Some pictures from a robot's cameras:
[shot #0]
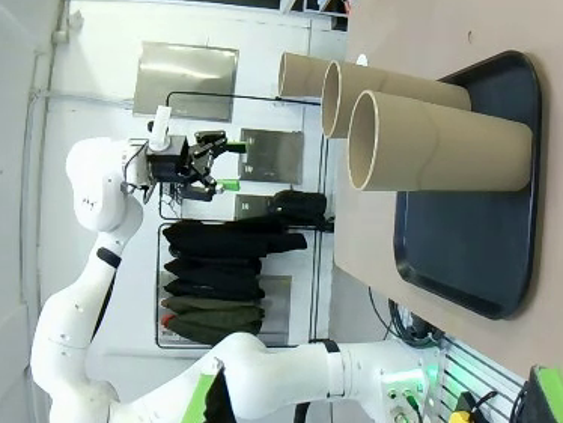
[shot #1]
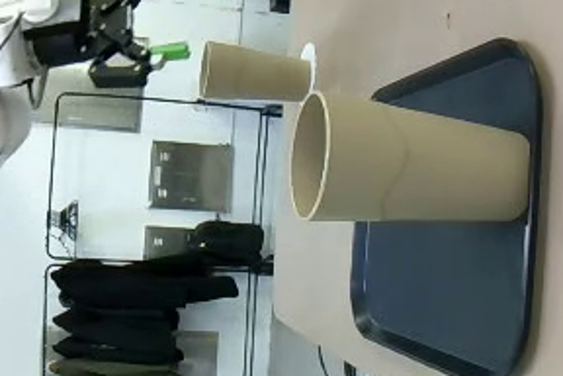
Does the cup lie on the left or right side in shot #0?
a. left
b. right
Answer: b
